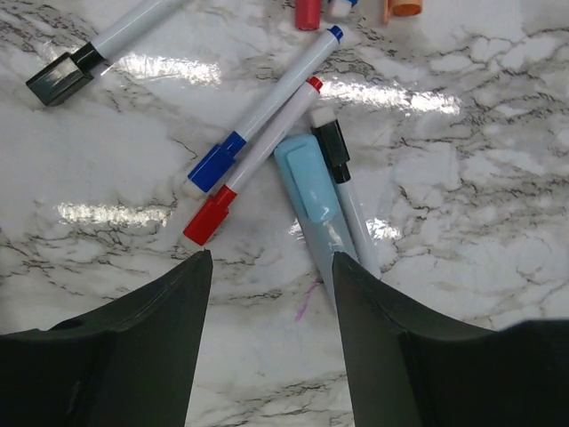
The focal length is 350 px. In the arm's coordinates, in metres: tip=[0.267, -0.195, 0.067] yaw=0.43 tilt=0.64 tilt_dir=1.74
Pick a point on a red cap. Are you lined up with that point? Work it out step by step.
Red cap: at (214, 211)
Where the gripper would land, going straight down: (258, 226)
Offset right in the picture: about -0.024 m
Offset up in the picture: about 0.014 m
Picture right, in the arm's axes = (cos(yaw), sin(yaw)) = (cos(0.43), sin(0.43)) = (0.909, 0.417)
Picture up, in the arm's axes = (-sin(yaw), cos(yaw)) = (-0.417, 0.909)
Move = offset right * picture right + offset up * picture up = -0.024 * (0.909, 0.417) + 0.014 * (-0.417, 0.909) = (-0.028, 0.003) m
New position = tip + move = (0.267, -0.195) + (-0.028, 0.003) = (0.239, -0.192) m
Length of the move = sqrt((-0.028)^2 + 0.003^2) = 0.028 m
Lined up (within 0.02 m)? 0.028 >= 0.02, so no
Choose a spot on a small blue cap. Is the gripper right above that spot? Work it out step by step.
Small blue cap: at (334, 30)
Where the gripper would land, going straight down: (258, 226)
Offset right in the picture: about 0.038 m
Offset up in the picture: about 0.102 m
Picture right, in the arm's axes = (cos(yaw), sin(yaw)) = (cos(0.43), sin(0.43)) = (0.909, 0.417)
Picture up, in the arm's axes = (-sin(yaw), cos(yaw)) = (-0.417, 0.909)
Move = offset right * picture right + offset up * picture up = 0.038 * (0.909, 0.417) + 0.102 * (-0.417, 0.909) = (-0.008, 0.109) m
New position = tip + move = (0.267, -0.195) + (-0.008, 0.109) = (0.259, -0.086) m
Length of the move = sqrt((-0.008)^2 + 0.109^2) = 0.109 m
Lined up (within 0.02 m)? 0.109 >= 0.02, so no
